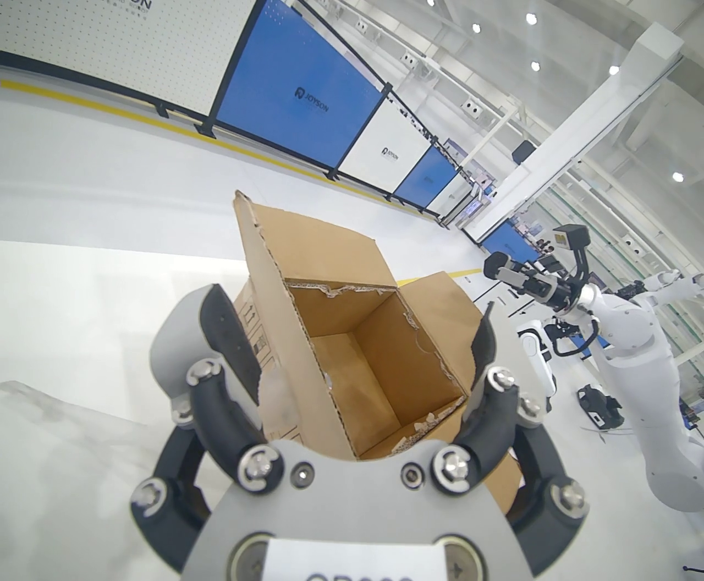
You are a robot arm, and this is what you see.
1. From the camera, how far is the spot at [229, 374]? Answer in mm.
It's about 83 millimeters away.
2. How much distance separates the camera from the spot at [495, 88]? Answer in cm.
It's about 526.9 centimeters away.
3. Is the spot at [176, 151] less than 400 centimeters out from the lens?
Yes
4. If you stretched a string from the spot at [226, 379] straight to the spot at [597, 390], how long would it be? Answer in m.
Best guess: 4.924 meters.
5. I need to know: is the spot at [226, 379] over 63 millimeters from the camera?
Yes
